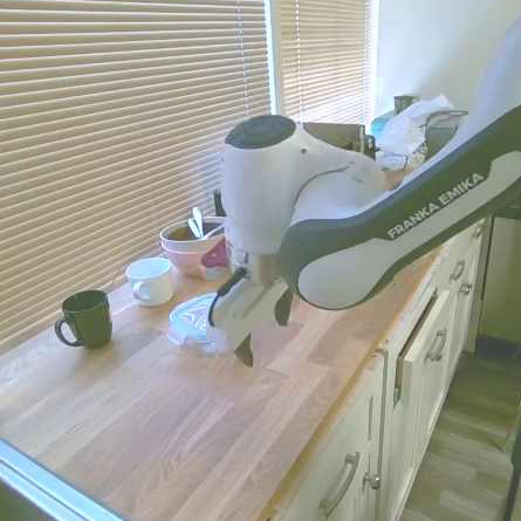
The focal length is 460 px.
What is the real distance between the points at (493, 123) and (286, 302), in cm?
40.6
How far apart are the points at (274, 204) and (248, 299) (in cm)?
12.9
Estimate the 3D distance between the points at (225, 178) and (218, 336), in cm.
18.9
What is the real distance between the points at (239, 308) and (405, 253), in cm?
21.7
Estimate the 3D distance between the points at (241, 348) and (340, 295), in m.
0.258
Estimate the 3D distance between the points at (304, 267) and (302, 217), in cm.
5.3
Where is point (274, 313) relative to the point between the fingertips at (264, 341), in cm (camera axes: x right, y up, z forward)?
1.6, 4.1, 1.5
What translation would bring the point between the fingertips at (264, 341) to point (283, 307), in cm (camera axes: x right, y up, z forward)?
3.0, 5.2, -0.8
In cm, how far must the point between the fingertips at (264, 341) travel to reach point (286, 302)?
7.0
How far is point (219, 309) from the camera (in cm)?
52.0
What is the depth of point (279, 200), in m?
0.466
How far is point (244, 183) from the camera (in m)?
0.455
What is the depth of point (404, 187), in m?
0.365
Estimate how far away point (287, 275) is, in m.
0.429
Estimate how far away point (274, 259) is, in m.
0.520
